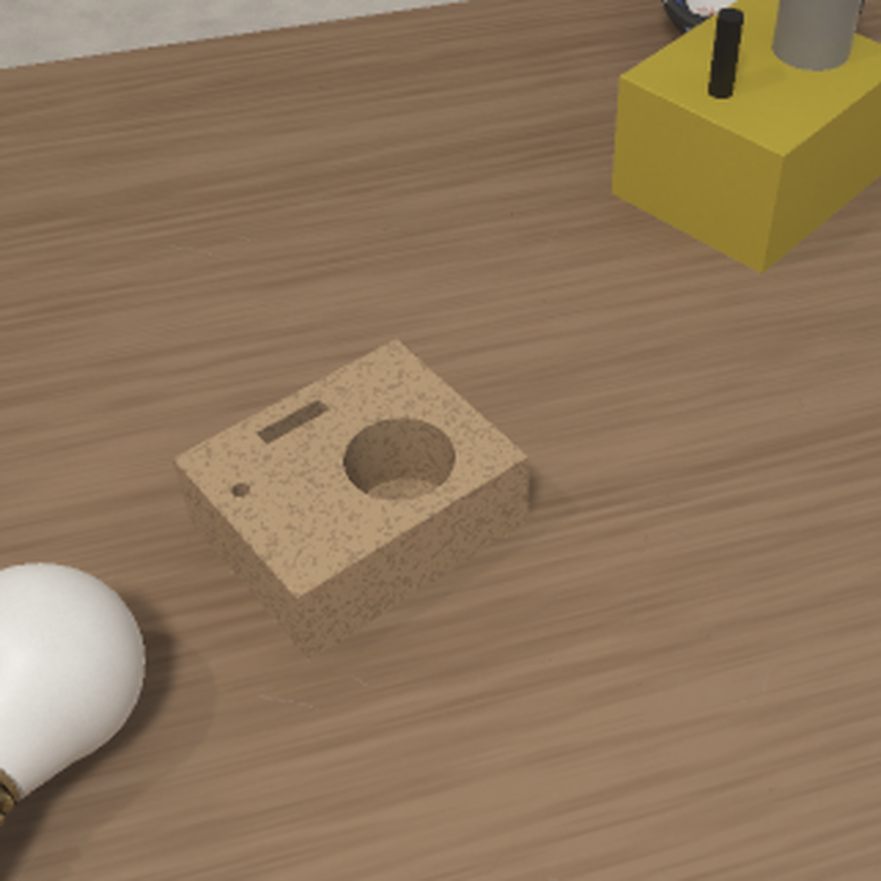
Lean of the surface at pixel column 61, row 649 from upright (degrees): 52
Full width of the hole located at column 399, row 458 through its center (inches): 1.2
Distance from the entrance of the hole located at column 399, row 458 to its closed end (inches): 1.0
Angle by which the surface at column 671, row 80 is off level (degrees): 1
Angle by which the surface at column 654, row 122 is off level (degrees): 90
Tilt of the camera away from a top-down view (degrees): 43
